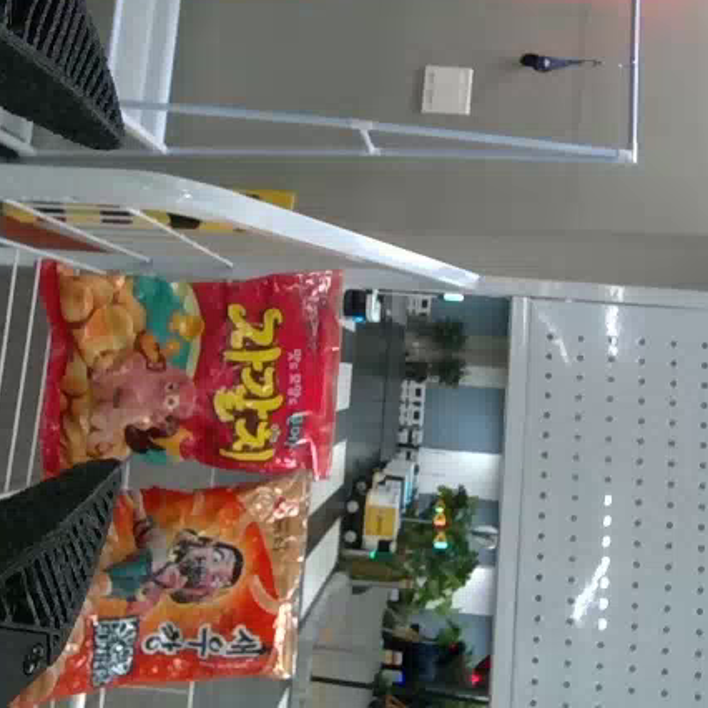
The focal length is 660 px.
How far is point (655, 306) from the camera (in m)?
0.54
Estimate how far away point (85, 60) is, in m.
0.13
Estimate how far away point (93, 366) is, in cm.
46.7
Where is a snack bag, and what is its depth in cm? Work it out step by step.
Position in the image: (215, 374)
Edges: (49, 368), (337, 371)
Span in pixels = √((337 - 49)² + (371 - 368)²) = 288 px
Physical span ≈ 21.9 cm
Distance from the camera = focal length × physical span / span in pixels = 660 × 21.9 / 288 = 50.2 cm
